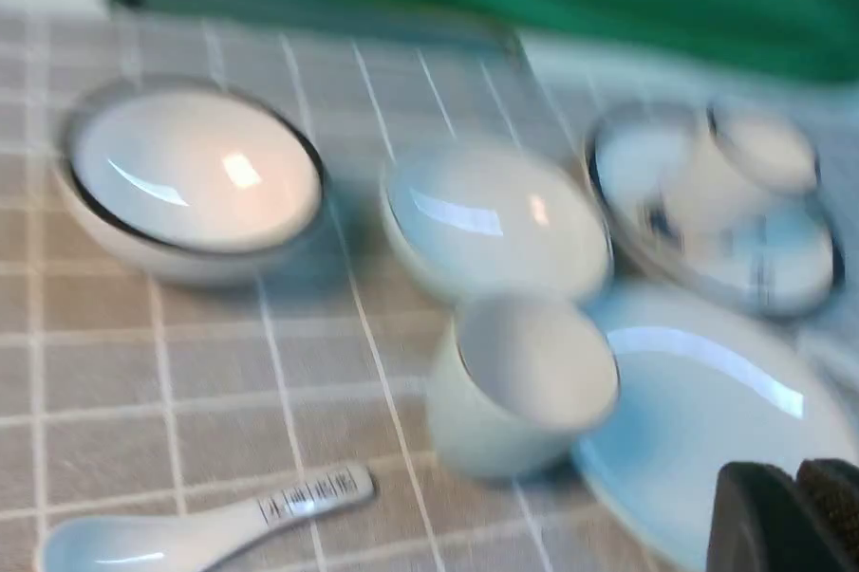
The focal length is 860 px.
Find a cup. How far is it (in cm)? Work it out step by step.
Location: (523, 379)
Endpoints: (522, 294), (522, 474)
Size in the image = 474 - 294 = 180 px
Actual size: about 7.9 cm
Depth = focal length * actual size / size in the image = 860 * 7.9 / 180 = 37.7 cm
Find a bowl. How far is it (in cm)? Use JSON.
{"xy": [195, 171], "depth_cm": 41.1}
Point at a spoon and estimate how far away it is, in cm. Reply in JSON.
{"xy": [119, 562], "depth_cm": 29.4}
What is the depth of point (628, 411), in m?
0.427
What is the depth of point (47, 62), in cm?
45.8
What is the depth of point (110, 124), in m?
0.380
